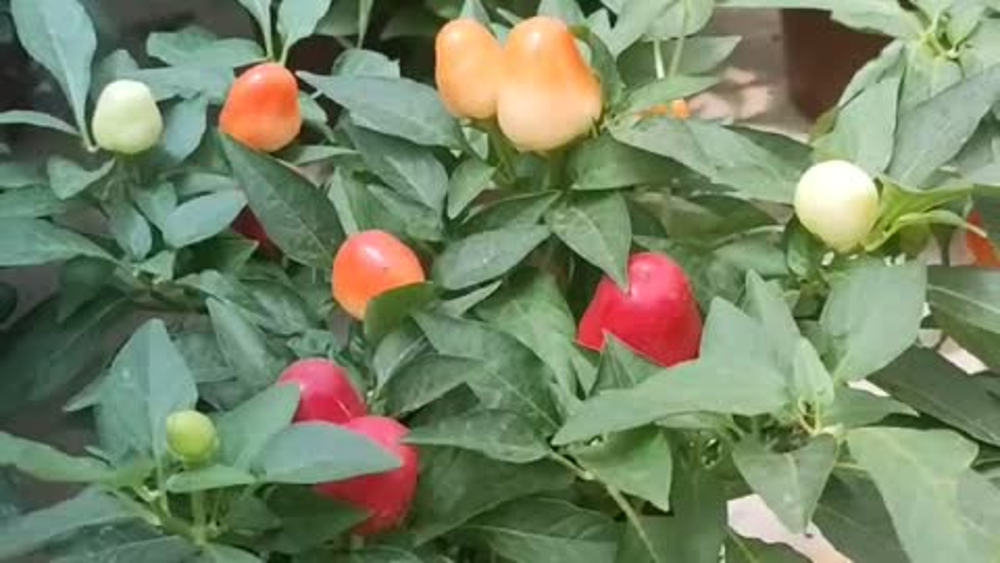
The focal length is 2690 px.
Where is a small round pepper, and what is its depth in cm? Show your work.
Position in the image: (546, 86)
Edge pixels: (540, 17), (551, 149)
Apparent size = sqrt((551 - 540)^2 + (149 - 17)^2) = 132 px
Actual size ≈ 2.6 cm
Distance from the camera = focal length * actual size / apparent size = 2690 * 2.6 / 132 = 53.0 cm
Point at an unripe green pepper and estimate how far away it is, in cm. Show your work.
Position in the image: (838, 203)
Edge pixels: (819, 163), (859, 245)
Apparent size = sqrt((859 - 819)^2 + (245 - 163)^2) = 91 px
Actual size ≈ 1.7 cm
Distance from the camera = focal length * actual size / apparent size = 2690 * 1.7 / 91 = 50.3 cm
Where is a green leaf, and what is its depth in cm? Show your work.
Position in the image: (678, 399)
Edge pixels: (553, 438), (780, 378)
Apparent size = sqrt((780 - 553)^2 + (438 - 378)^2) = 235 px
Actual size ≈ 4.1 cm
Distance from the camera = focal length * actual size / apparent size = 2690 * 4.1 / 235 = 46.9 cm
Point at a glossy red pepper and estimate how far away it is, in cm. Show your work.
Position in the image: (646, 311)
Edge pixels: (586, 311), (701, 315)
Apparent size = sqrt((701 - 586)^2 + (315 - 311)^2) = 115 px
Actual size ≈ 2.2 cm
Distance from the camera = focal length * actual size / apparent size = 2690 * 2.2 / 115 = 51.5 cm
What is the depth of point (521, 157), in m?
0.555
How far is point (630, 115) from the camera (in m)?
0.545
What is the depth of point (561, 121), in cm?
53.0
